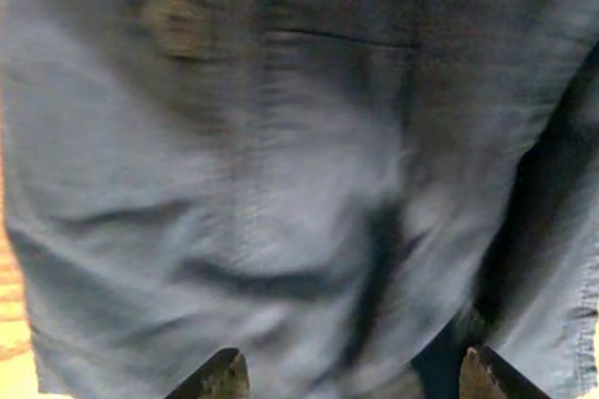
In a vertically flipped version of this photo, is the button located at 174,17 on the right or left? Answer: left
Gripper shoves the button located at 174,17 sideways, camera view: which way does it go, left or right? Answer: left
